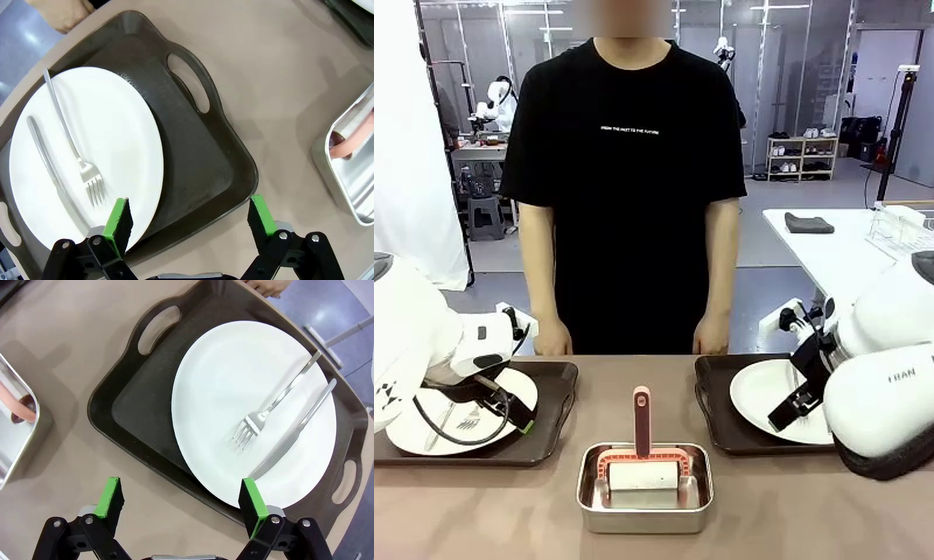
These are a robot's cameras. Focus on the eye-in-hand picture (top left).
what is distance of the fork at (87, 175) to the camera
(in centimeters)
The depth is 24.4 cm.

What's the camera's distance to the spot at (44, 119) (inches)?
That's 10.2 in.

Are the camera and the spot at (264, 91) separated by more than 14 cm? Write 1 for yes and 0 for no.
1

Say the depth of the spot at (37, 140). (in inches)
Roughly 10.0 in from the viewpoint.

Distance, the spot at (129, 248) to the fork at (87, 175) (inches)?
They're about 4.1 in apart.

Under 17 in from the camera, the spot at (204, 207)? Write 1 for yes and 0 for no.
1

